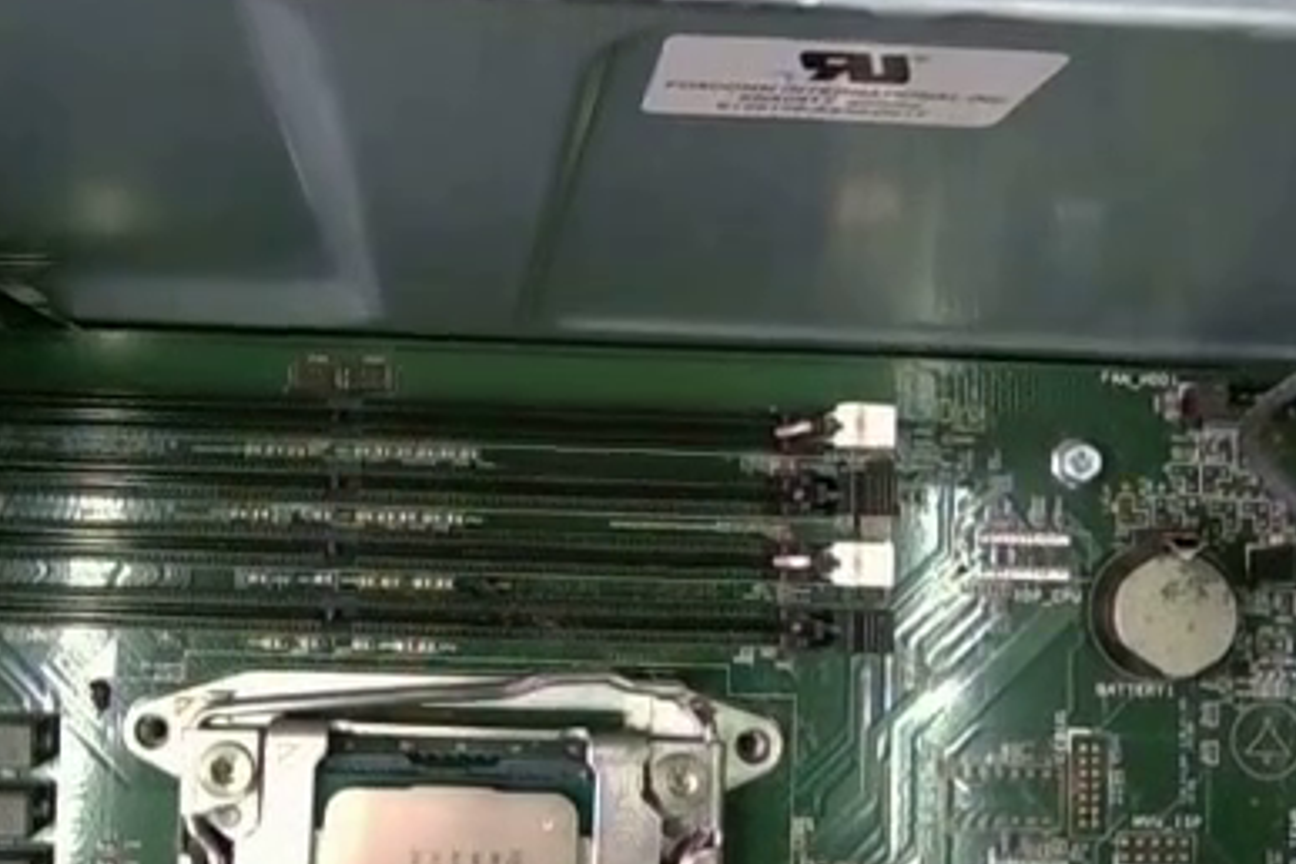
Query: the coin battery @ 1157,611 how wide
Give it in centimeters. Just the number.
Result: 2.4
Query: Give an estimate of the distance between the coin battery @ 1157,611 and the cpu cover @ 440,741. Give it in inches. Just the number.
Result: 4.5
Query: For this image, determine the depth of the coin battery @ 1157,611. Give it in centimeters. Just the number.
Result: 20.8
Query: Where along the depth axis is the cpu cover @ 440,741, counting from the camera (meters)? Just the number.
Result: 0.206
